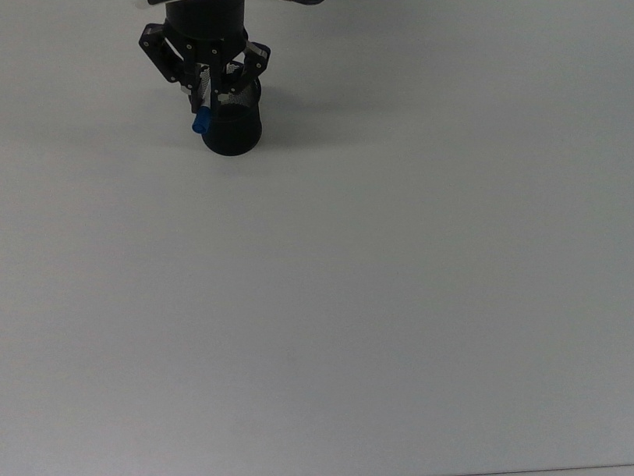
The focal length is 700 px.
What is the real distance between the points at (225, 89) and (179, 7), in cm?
12.6
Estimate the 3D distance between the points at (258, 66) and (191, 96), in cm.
9.4
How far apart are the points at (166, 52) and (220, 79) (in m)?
0.063
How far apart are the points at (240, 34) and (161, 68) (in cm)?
10.0
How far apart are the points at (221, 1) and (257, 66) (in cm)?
9.3
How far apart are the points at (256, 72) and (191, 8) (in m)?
0.105
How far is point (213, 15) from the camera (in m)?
0.638
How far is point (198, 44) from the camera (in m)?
0.694
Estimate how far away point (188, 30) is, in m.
0.651
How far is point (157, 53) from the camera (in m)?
0.710
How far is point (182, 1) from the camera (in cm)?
62.7
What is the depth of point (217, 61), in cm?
70.0
